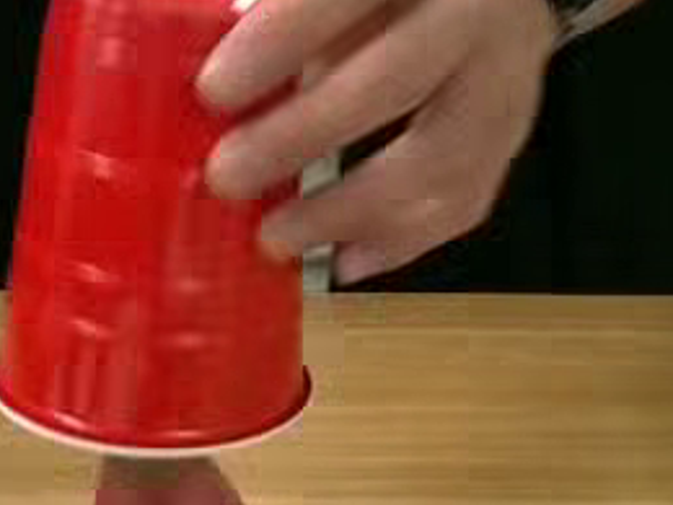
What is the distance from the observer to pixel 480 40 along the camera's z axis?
0.909 ft

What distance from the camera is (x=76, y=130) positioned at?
0.272 meters

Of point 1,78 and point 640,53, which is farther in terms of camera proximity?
point 640,53

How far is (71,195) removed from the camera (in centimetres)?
27.5

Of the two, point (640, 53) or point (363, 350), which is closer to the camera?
point (363, 350)

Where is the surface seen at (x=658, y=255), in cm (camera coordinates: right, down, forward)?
(28.2, 0.2, 86.0)

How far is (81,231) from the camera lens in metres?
0.275

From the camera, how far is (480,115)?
0.936 feet

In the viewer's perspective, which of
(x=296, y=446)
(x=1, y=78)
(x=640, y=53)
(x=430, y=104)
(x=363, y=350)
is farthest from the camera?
(x=640, y=53)

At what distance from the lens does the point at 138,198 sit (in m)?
0.270

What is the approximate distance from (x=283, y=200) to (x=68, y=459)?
25.0cm

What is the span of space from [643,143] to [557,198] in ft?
0.384

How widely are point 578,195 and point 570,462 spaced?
0.411 meters

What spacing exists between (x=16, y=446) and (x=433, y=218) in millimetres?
290

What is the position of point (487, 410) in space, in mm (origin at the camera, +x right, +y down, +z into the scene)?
(76, 79, 493)

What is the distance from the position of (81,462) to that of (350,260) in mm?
238

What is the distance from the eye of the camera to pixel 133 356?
278 mm

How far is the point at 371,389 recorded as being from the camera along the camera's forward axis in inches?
20.55

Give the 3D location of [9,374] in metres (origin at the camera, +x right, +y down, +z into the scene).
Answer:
(-0.093, 0.035, 0.296)

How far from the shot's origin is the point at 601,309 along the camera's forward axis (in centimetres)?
60.1

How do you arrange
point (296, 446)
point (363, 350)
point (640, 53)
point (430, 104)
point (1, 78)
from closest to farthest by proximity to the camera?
point (430, 104)
point (296, 446)
point (363, 350)
point (1, 78)
point (640, 53)

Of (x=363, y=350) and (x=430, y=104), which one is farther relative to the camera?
(x=363, y=350)

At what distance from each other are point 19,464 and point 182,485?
163mm
